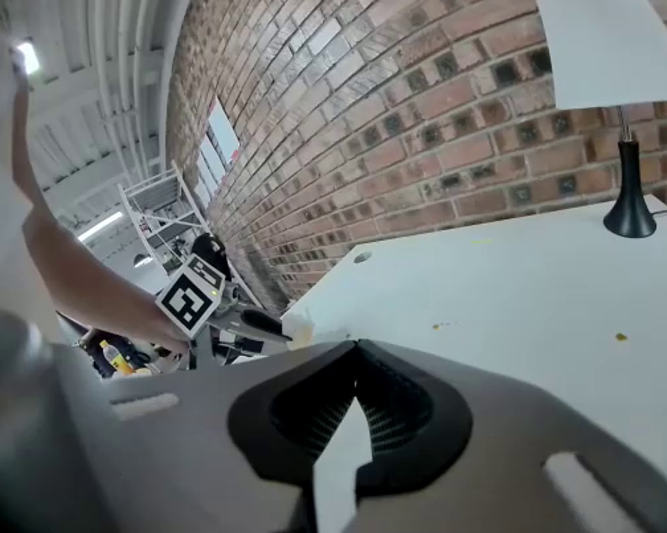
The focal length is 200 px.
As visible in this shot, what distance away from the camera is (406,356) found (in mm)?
86

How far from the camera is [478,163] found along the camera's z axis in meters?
0.311

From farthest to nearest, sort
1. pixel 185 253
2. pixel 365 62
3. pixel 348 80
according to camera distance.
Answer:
pixel 185 253 → pixel 348 80 → pixel 365 62

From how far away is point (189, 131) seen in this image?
3.567ft

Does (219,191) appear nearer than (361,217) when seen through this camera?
No

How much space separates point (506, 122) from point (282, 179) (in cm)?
73.4

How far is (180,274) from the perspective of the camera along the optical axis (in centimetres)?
21.2

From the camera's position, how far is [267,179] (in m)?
0.801

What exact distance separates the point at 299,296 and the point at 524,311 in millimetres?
1260

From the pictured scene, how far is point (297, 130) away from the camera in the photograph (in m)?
0.553

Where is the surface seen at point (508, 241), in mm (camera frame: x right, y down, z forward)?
(312, -38, 277)

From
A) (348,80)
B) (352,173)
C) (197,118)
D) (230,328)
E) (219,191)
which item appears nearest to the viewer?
(230,328)

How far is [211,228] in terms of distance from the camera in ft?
6.316

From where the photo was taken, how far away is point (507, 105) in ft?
0.685

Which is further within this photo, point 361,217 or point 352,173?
point 361,217

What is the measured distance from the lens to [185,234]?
7.154 feet

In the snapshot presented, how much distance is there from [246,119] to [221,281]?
0.758 metres

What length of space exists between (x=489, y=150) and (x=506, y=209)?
0.441 feet

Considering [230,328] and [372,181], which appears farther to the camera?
[372,181]

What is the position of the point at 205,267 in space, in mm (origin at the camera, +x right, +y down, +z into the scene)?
(-181, 5, 263)

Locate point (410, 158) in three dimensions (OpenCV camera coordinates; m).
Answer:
(0.177, -0.251, 0.398)

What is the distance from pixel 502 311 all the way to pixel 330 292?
1.164 feet

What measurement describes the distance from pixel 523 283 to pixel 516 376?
0.135 m
